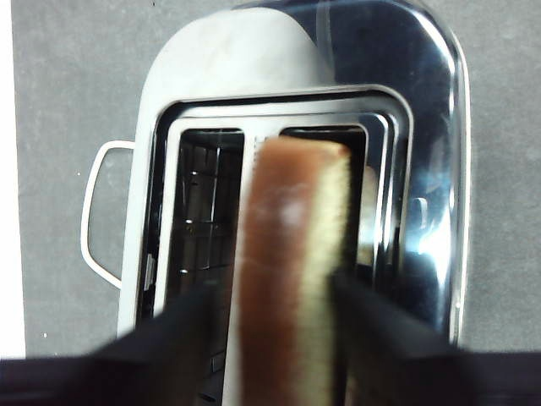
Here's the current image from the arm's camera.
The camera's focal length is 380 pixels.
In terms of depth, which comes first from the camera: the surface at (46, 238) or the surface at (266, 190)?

the surface at (266, 190)

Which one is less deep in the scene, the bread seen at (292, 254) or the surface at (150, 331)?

the surface at (150, 331)

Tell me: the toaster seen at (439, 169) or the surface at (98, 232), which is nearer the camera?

the toaster seen at (439, 169)

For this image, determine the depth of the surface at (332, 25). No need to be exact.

15 centimetres

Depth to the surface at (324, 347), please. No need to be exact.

13 centimetres

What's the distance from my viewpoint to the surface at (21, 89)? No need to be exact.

56 centimetres

